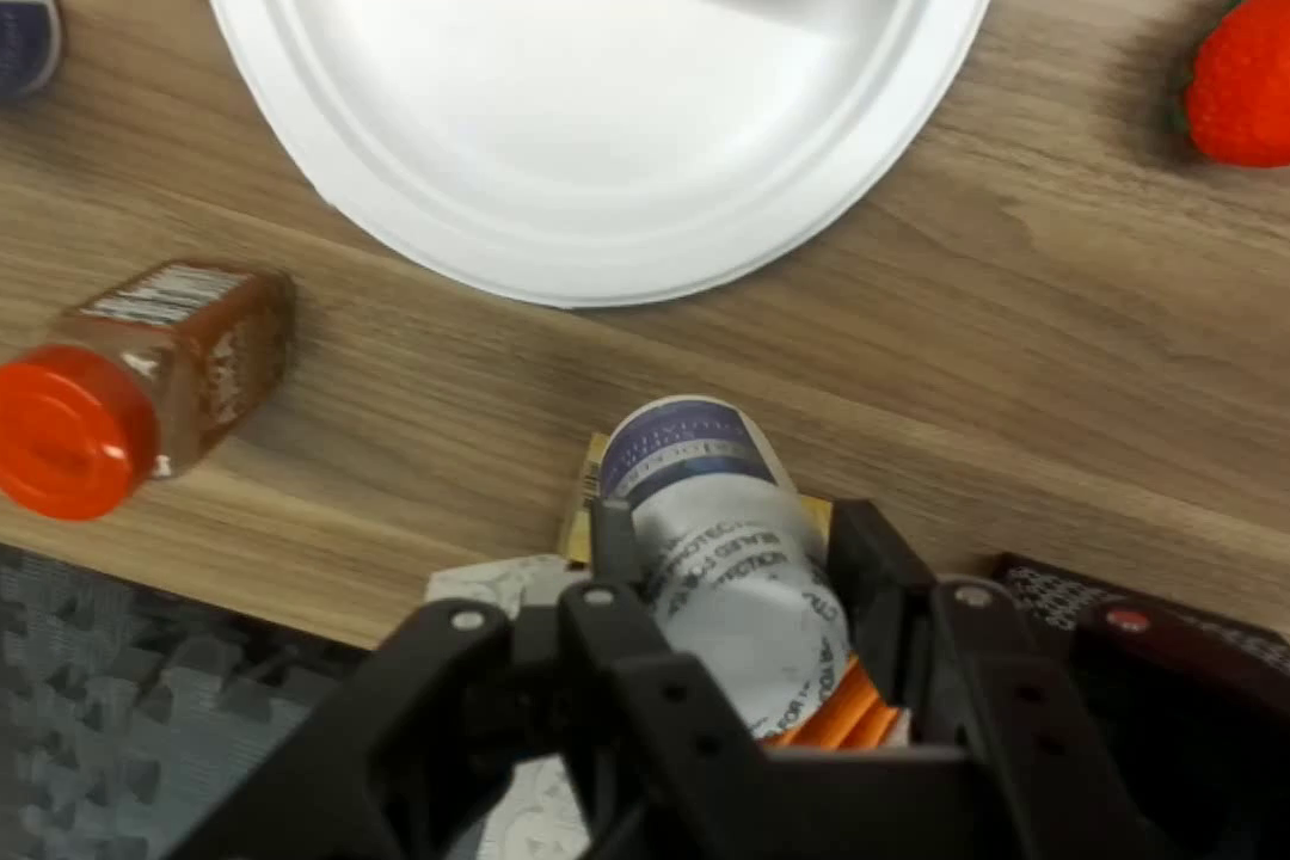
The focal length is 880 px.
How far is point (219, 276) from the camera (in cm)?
28.6
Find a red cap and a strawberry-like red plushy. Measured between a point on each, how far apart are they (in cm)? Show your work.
Red cap: at (60, 410), depth ≈ 21.4 cm
Strawberry-like red plushy: at (1259, 97), depth ≈ 21.7 cm
Difference in the image plane ≈ 30.5 cm
Depth difference = 21.7 − 21.4 = 0.3 cm
Total distance = √(difference in the image plane² + depth difference²) = √(30.5² + 0.3²) = 30.5 cm
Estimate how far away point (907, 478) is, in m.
0.314
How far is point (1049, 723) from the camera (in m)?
0.092
